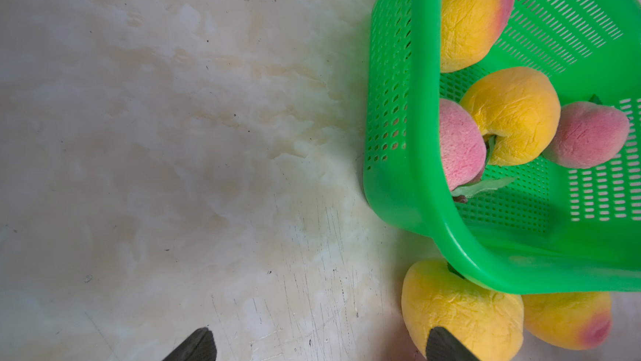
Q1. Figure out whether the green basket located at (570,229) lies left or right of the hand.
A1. right

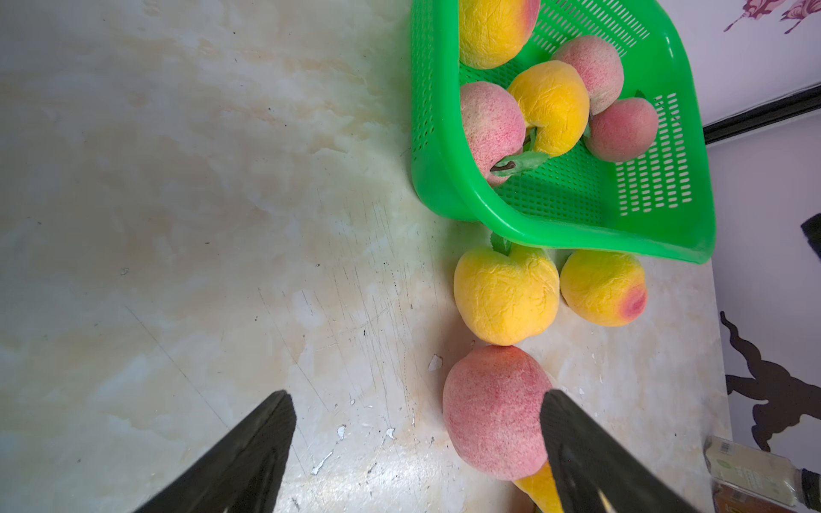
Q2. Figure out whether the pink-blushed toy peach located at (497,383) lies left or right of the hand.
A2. right

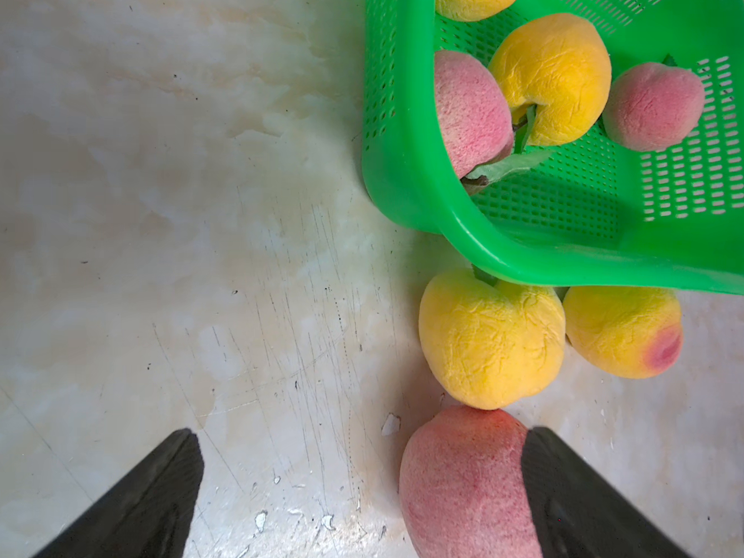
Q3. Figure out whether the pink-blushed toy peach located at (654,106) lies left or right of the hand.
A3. right

